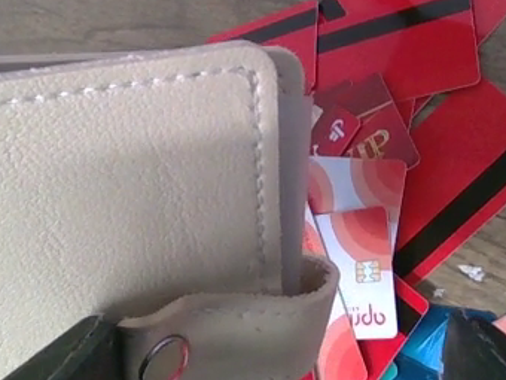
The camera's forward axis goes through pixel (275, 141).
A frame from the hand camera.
1. Please determine the vector pointing from the gripper's fingertips to the red VIP card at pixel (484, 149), with components in centimetres along the camera axes (x right, y down, z forward).
(8.7, -3.1, 15.0)
